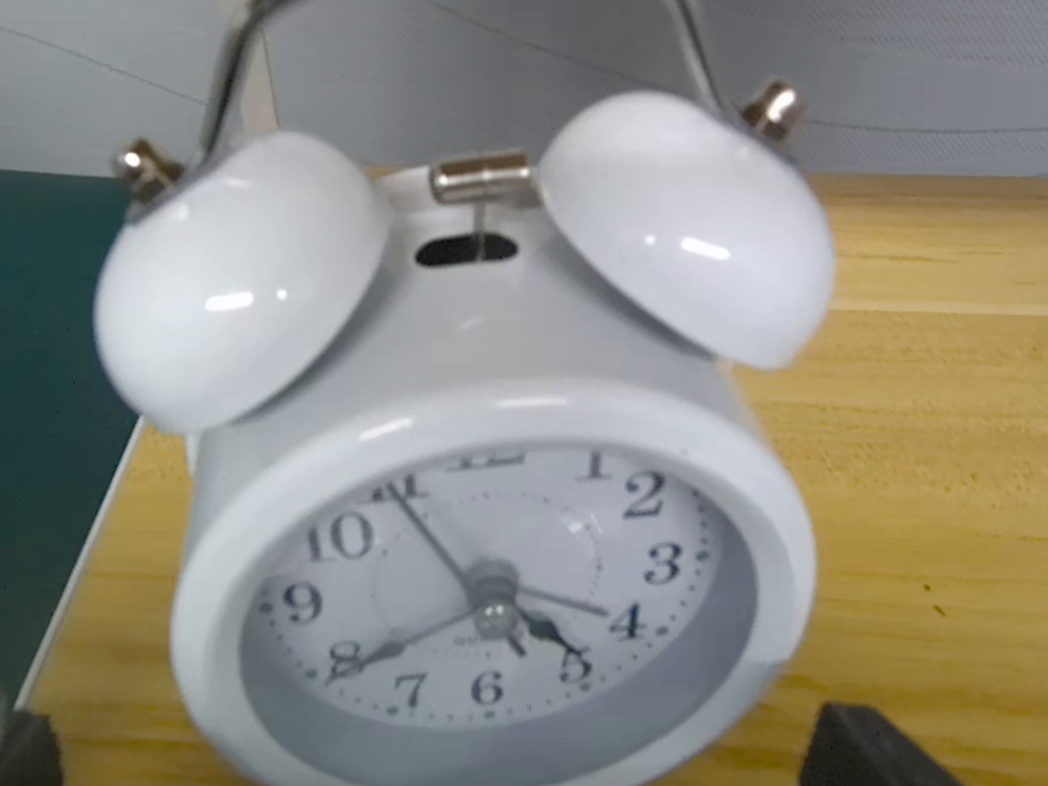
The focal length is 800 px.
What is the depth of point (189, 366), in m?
0.08
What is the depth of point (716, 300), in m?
0.08
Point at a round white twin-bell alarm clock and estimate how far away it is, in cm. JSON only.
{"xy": [500, 562], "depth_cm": 10.2}
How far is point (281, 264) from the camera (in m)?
0.08
